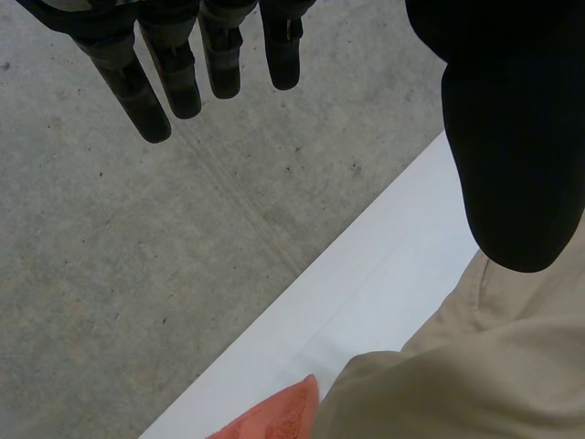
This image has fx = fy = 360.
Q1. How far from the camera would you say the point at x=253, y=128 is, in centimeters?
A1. 59 centimeters or so.

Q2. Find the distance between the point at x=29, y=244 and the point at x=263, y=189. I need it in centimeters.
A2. About 33 centimeters.

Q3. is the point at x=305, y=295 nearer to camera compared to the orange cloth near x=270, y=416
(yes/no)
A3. No.

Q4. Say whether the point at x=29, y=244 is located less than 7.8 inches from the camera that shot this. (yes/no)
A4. No.

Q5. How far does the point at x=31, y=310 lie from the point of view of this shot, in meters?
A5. 0.46 meters.

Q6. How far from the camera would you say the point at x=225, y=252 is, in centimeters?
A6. Roughly 57 centimeters.

